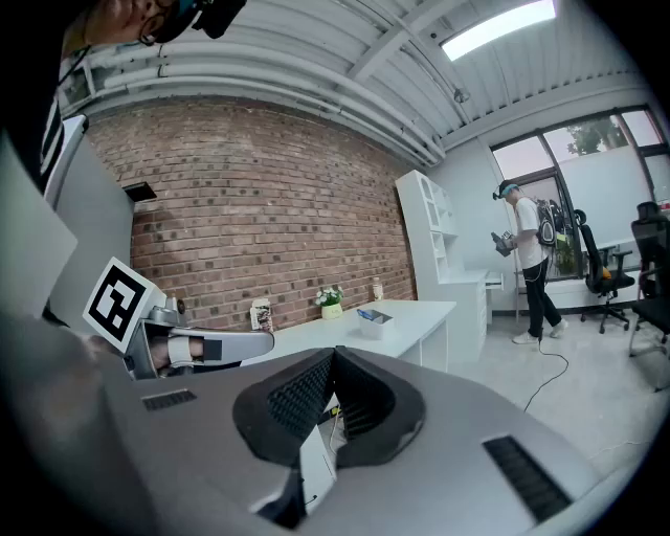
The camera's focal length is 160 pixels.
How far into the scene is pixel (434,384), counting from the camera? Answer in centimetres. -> 6 centimetres.
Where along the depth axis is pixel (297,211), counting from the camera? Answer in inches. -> 39 inches.
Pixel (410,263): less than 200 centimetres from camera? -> Yes.
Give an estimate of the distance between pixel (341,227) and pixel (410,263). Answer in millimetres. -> 930 millimetres.
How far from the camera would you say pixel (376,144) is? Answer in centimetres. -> 161 centimetres.
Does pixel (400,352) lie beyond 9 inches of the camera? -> Yes.
